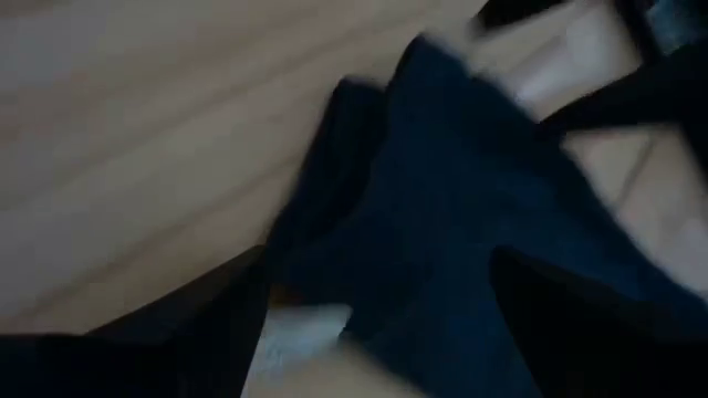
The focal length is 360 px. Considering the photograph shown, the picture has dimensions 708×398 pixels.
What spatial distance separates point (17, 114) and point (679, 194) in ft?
1.564

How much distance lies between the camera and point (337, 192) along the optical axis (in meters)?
0.161

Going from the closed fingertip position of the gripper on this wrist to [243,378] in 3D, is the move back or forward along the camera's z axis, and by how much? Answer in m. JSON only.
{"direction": "back", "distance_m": 0.023}

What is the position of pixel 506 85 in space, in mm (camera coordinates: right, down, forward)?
(102, -81, 244)

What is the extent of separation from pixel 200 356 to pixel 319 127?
0.121 metres

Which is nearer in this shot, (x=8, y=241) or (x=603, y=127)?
(x=8, y=241)

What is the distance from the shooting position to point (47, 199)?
115 mm

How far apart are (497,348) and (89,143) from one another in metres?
0.204

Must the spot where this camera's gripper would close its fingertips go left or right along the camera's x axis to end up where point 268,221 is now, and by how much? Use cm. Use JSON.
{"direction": "left", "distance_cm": 4.7}

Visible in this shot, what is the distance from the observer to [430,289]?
6.99 inches

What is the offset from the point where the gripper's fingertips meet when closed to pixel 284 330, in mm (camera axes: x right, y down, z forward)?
(-39, 31, 32)

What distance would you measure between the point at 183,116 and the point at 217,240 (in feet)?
0.166

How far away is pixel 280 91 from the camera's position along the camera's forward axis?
16.3cm

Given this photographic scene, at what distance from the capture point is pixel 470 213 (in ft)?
0.646

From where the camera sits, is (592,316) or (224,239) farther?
(224,239)

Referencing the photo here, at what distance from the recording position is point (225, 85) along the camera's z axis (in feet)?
0.495

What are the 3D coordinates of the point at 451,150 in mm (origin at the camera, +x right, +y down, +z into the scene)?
(51, -28, 194)

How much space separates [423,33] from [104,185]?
0.184m

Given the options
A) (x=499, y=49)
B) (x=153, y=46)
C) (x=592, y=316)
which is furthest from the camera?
(x=499, y=49)

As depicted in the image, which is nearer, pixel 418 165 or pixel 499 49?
pixel 418 165

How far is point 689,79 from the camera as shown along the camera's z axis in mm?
123

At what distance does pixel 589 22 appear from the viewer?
0.321 metres

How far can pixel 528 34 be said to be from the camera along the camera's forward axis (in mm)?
271

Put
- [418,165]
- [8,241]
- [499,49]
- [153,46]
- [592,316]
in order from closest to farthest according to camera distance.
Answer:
[592,316]
[8,241]
[153,46]
[418,165]
[499,49]

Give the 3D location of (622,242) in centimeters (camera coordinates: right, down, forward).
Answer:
(17.4, 2.6, 23.3)

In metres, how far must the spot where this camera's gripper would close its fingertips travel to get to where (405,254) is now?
0.064

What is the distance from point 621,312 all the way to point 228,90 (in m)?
0.151
